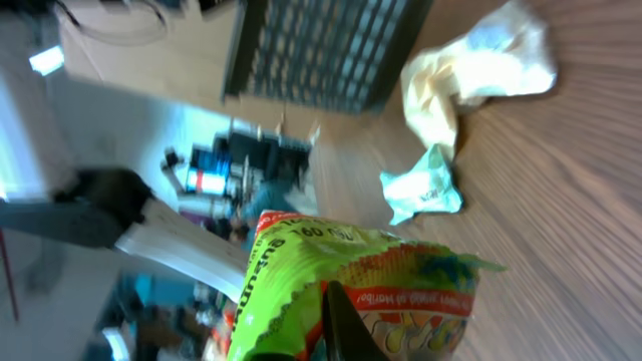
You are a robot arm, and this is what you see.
| distance camera to the spot at (438, 129) | 36.6 cm |
| the spot at (321, 170)/the spot at (429, 222) closer to camera | the spot at (429, 222) |
| the spot at (111, 137) camera distance | 433.4 cm |
| the spot at (142, 50) compared to the spot at (573, 344), nearer | the spot at (573, 344) |
| est. distance the spot at (573, 344) to the spot at (438, 129) | 22.6 cm |
| dist the spot at (321, 170) to the spot at (111, 137) | 444.7 cm |
